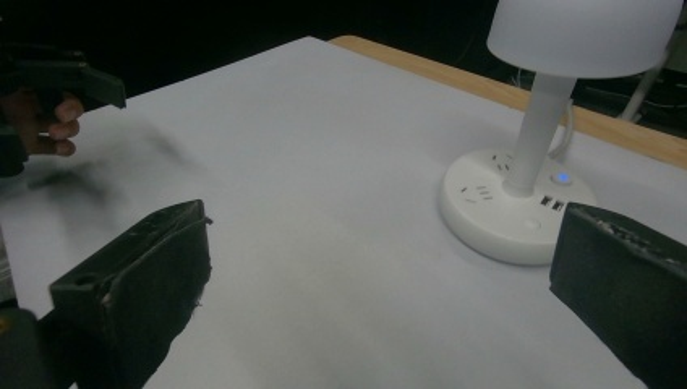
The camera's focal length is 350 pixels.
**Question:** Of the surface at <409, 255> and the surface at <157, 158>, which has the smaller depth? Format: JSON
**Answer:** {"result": "surface at <409, 255>"}

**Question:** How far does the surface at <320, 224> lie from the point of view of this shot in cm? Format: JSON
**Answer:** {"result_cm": 30.5}

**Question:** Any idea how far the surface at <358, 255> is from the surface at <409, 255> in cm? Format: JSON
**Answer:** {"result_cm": 3.9}

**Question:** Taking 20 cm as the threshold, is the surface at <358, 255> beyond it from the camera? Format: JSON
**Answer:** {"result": true}

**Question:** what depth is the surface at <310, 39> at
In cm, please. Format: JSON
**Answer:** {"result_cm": 64.8}

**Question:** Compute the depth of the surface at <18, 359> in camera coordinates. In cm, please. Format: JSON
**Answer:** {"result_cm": 4.8}

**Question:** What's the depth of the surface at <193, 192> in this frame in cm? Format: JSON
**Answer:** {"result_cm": 34.4}

